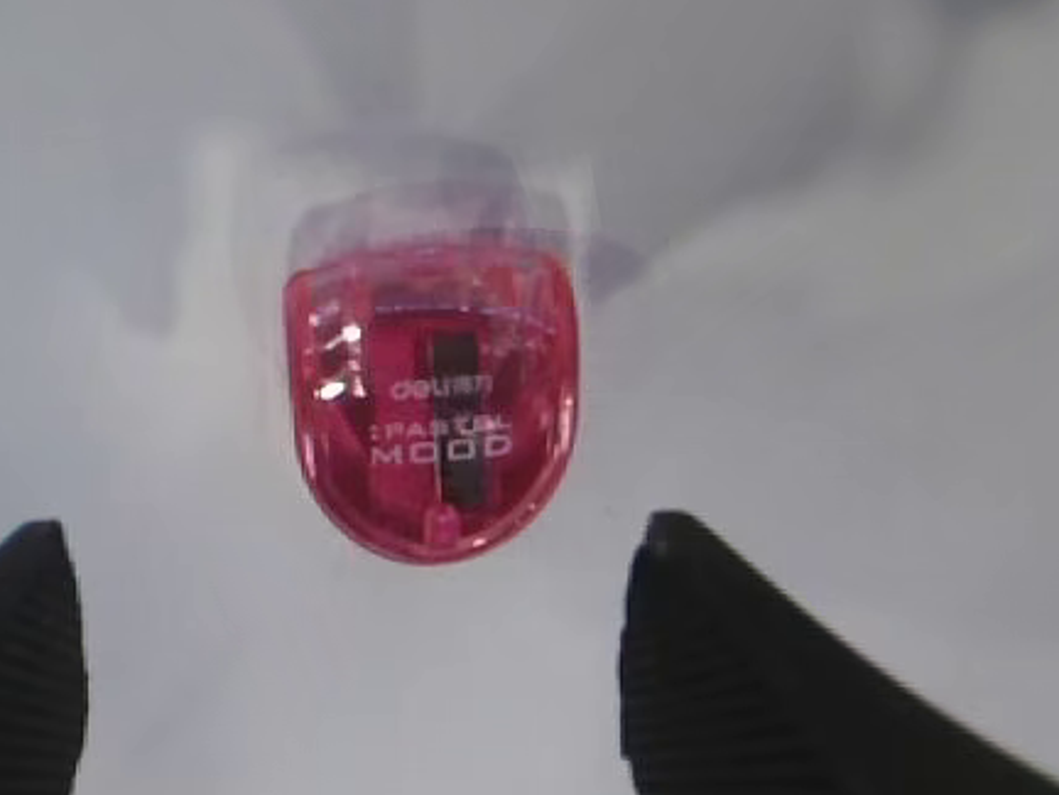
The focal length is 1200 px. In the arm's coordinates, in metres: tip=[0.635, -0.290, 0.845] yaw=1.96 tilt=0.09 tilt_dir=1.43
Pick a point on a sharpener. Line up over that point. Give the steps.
Sharpener: at (435, 401)
Where the gripper would land: (325, 399)
Offset right in the picture: about 0.013 m
Offset up in the picture: about 0.000 m
Picture right, in the arm's axes = (cos(yaw), sin(yaw)) = (cos(1.96), sin(1.96)) = (-0.379, 0.925)
Picture up, in the arm's axes = (-sin(yaw), cos(yaw)) = (-0.925, -0.379)
Move = offset right * picture right + offset up * picture up = 0.013 * (-0.379, 0.925) + 0.000 * (-0.925, -0.379) = (-0.005, 0.012) m
Goal = tip + move = (0.635, -0.290) + (-0.005, 0.012) = (0.630, -0.278) m
Distance to move = sqrt((-0.005)^2 + 0.012^2) = 0.013 m
Lined up before the move (within 0.02 m)? 0.013 < 0.02, so yes
